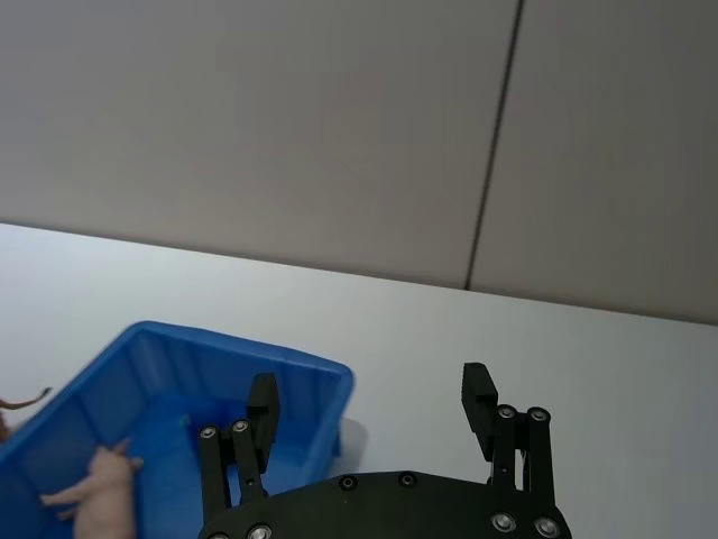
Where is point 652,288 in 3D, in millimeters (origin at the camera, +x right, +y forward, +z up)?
(302, 447, -18)

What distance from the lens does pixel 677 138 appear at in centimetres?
36.8

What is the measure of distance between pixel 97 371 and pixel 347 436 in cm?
18.5

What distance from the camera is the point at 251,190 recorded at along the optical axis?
0.502 metres

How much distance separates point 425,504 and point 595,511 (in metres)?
0.262

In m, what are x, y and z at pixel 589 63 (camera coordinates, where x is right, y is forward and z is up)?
(0.189, 0.355, 0.168)

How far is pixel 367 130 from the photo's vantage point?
43.2 cm

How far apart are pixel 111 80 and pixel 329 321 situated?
34.7 centimetres

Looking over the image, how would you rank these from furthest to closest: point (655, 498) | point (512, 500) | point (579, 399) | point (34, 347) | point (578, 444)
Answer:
point (34, 347), point (579, 399), point (578, 444), point (655, 498), point (512, 500)

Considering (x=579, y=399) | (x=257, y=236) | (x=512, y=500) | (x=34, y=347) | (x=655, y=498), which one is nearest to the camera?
(x=512, y=500)

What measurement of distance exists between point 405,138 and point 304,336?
21.5 cm

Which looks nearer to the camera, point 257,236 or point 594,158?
point 594,158

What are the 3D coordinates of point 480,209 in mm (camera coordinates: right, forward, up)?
(125, 448, 62)

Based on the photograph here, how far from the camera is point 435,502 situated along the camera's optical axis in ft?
0.348

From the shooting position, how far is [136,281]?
0.498m

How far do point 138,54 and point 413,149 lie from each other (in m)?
0.296

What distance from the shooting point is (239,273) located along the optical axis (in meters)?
0.516

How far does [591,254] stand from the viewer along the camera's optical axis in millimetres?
444

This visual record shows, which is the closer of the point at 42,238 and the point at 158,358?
the point at 158,358

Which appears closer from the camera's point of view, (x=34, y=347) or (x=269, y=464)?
(x=269, y=464)

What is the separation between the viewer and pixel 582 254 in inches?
17.58

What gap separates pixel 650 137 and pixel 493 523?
0.388m

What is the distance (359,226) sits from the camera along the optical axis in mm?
494
